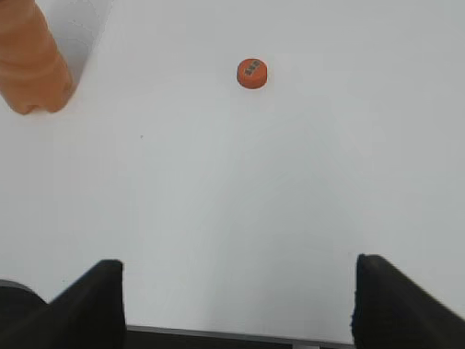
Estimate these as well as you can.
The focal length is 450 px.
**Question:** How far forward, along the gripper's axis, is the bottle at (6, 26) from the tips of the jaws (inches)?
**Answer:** 9.9 in

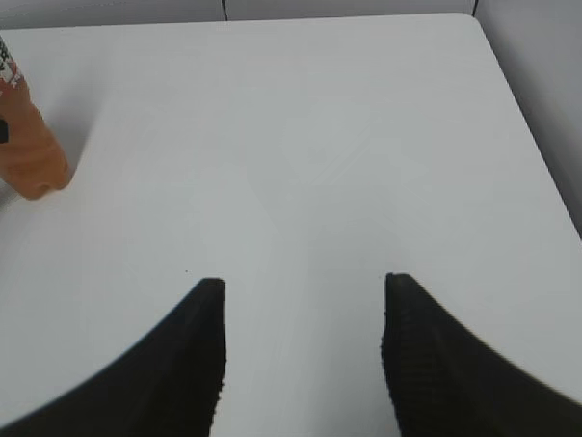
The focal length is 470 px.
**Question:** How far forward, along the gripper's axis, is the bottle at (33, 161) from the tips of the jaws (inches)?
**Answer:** 12.9 in

